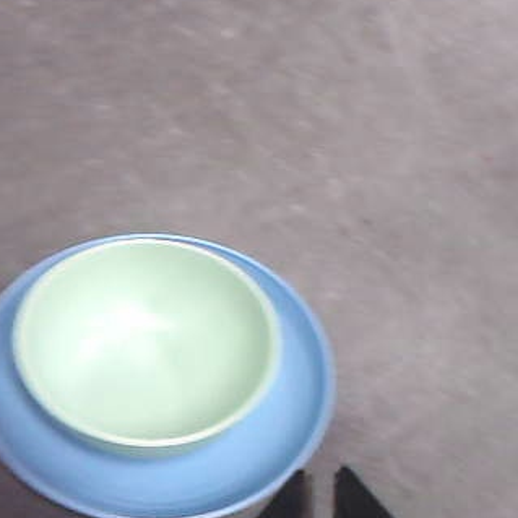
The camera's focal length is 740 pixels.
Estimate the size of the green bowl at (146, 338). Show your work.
Actual span ~ 14.5 cm
Opposite edges: (13, 343), (280, 343)
Span in pixels = 280 - 13 = 267 px
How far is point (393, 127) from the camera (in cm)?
66.0
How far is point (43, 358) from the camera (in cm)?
41.1
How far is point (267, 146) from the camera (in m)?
0.60
